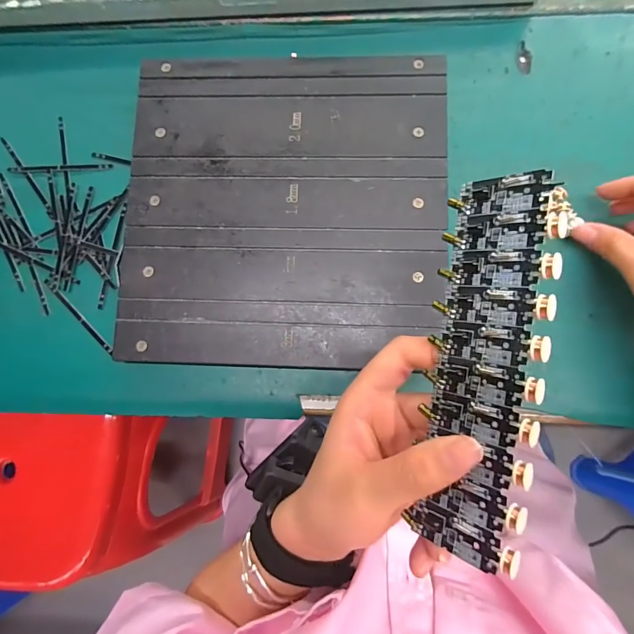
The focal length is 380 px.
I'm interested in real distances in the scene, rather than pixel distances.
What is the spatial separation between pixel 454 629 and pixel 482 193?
227 millimetres

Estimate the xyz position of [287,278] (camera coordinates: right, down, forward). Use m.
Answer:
(-0.020, -0.027, 0.262)

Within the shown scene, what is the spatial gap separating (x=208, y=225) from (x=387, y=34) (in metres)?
0.207

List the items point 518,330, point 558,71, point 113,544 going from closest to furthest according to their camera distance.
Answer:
1. point 518,330
2. point 558,71
3. point 113,544

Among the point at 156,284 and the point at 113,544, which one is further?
the point at 113,544

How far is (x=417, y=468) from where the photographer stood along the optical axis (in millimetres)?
151

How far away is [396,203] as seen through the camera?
0.866 feet

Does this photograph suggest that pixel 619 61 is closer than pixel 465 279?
No

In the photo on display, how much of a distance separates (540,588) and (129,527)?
0.564 meters

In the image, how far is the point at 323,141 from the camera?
0.273 m

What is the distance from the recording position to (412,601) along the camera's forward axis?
0.219m

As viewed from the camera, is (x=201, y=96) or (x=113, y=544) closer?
(x=201, y=96)

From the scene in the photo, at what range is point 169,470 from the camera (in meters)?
0.941

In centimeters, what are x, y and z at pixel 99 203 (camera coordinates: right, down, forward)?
(-16.7, -8.7, 29.0)

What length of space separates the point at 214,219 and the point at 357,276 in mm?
109

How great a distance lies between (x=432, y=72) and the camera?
0.274m

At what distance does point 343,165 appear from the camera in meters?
0.268

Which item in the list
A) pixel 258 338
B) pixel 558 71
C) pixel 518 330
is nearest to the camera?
pixel 518 330

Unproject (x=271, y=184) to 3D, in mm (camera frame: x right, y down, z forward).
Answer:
(-32, -94, 268)

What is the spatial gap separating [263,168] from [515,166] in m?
0.185

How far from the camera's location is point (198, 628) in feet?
0.779

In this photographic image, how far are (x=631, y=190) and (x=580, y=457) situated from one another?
35.9 centimetres

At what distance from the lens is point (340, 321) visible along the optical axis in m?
0.256
